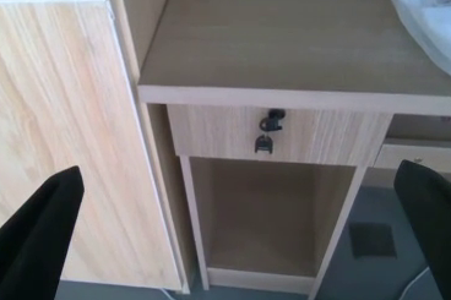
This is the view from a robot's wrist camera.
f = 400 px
Give the true size of the locked drawer at pixel <293, 136> along its longest axis. Use cm. The actual length of the locked drawer at pixel <293, 136> is close to 29.7 cm.
Along the viewing direction, how far away is the locked drawer at pixel <293, 136>, in cm? Measured from the camera, the locked drawer at pixel <293, 136> is 56.5 cm away.
